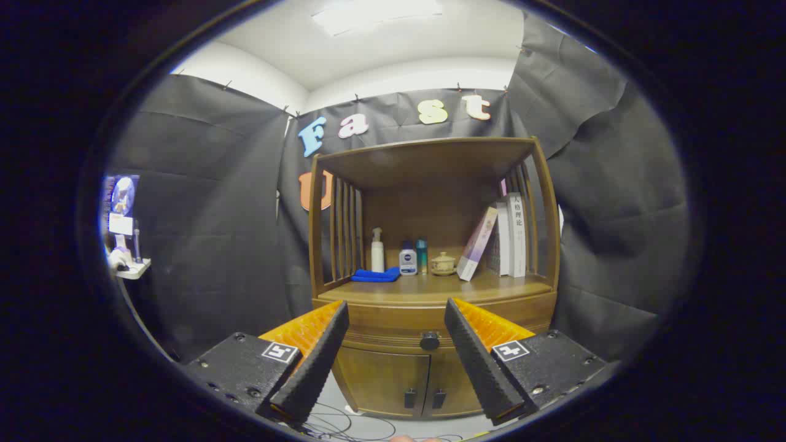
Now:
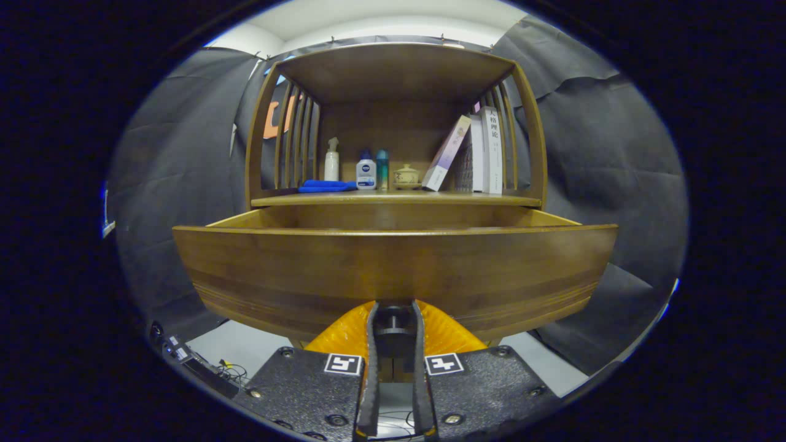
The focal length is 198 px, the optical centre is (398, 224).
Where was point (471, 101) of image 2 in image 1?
[498, 178]
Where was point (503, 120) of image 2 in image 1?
[526, 204]
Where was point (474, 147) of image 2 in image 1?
[501, 235]
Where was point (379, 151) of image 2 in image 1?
[418, 241]
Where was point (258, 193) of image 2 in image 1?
[322, 286]
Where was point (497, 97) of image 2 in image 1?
[520, 178]
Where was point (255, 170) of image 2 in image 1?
[316, 271]
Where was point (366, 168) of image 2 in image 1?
[407, 257]
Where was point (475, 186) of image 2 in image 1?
[502, 271]
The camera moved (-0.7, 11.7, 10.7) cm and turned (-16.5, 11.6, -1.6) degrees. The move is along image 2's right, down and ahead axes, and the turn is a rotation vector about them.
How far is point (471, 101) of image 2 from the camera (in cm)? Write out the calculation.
In image 1: (498, 178)
Lens distortion: too large to triangulate
Depth by eye ≈ 50.7 cm
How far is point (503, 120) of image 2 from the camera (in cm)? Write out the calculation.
In image 1: (526, 204)
Lens distortion: too large to triangulate
Depth by eye ≈ 38.4 cm
